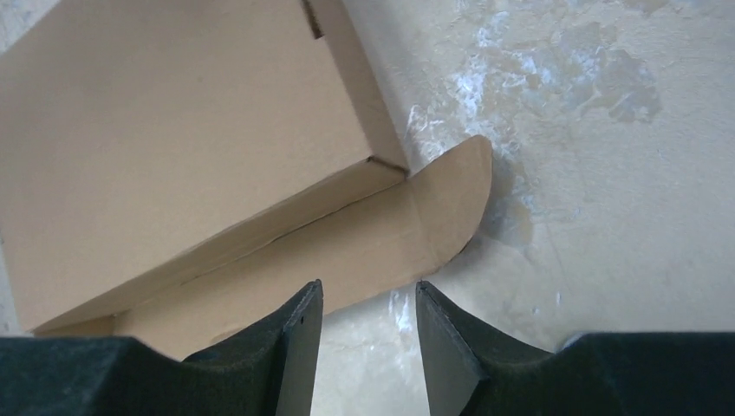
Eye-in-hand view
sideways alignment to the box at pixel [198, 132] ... Left: 8.8 cm
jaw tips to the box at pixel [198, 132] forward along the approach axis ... 7.8 cm
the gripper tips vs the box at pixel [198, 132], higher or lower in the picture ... Lower
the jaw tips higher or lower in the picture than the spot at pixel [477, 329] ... Higher
